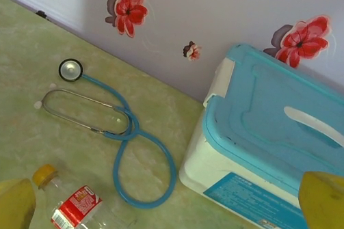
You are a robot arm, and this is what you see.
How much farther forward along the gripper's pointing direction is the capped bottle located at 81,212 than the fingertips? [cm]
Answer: 16.1 centimetres
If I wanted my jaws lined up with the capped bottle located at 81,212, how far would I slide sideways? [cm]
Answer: left 10.1 centimetres
